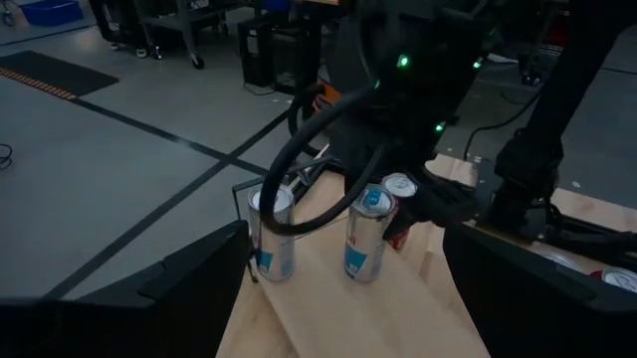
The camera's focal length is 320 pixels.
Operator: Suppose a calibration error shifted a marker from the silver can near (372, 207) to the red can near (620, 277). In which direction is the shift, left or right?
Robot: right
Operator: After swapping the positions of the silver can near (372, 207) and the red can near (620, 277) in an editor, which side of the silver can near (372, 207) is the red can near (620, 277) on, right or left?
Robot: left
